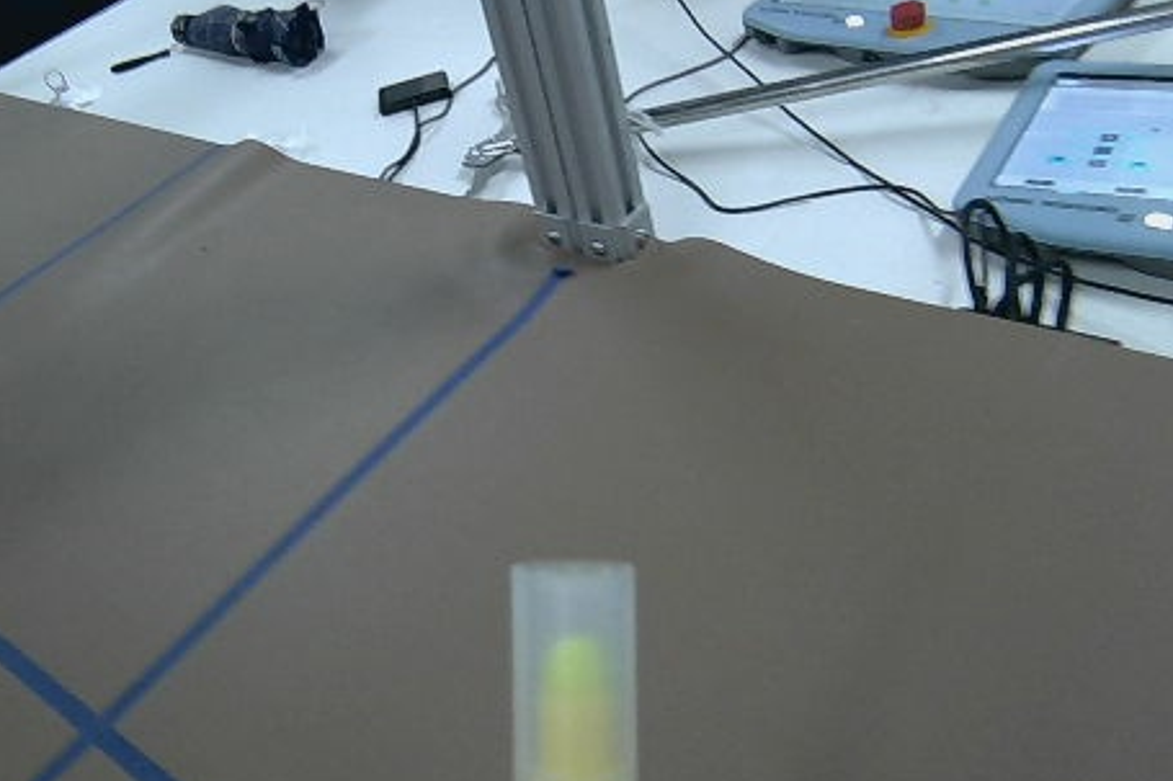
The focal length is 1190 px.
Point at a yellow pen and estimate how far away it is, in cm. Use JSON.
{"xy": [573, 607], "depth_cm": 16.8}
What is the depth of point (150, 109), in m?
1.332
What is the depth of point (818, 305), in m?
0.666
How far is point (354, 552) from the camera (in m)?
0.606
